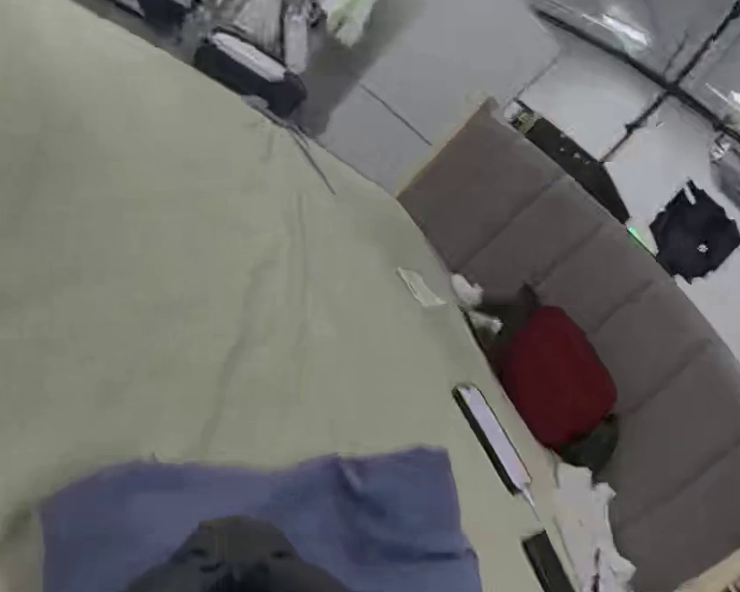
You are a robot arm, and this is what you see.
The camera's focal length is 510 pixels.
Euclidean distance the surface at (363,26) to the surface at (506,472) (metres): 3.49
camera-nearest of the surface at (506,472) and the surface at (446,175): surface at (506,472)
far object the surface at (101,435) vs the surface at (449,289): surface at (449,289)
